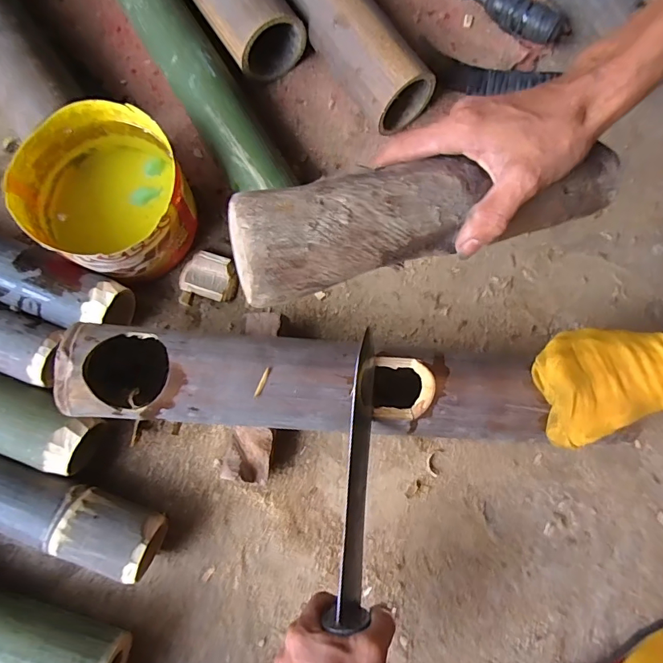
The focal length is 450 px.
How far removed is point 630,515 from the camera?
464 mm

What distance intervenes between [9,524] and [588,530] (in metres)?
0.537

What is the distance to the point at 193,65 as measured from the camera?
462 mm

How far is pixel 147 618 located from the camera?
43.3 centimetres

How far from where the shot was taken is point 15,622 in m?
0.375

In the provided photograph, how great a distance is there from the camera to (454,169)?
28.0cm

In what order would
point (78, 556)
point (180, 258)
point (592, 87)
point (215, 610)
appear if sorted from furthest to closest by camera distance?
point (180, 258)
point (215, 610)
point (78, 556)
point (592, 87)

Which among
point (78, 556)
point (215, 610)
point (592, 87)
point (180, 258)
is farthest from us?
point (180, 258)

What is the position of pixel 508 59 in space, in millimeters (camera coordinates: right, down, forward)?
(208, -319, 532)

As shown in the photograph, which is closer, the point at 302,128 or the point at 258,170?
the point at 258,170

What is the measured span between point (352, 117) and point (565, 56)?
0.890 ft

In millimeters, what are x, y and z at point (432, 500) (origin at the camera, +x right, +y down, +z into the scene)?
(102, 171, 463)

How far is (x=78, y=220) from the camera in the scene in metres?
0.460

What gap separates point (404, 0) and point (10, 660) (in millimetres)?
767

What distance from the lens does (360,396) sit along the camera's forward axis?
38.3 cm

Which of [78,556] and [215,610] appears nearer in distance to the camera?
[78,556]

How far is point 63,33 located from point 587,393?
0.667 metres

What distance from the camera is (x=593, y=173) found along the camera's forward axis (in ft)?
0.985

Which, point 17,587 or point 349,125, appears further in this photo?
point 349,125

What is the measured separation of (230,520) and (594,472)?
1.228 feet

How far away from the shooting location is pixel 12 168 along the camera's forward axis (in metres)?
0.414

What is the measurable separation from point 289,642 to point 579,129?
1.257ft

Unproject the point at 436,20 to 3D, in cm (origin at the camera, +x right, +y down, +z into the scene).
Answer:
(12.6, -37.5, 54.5)
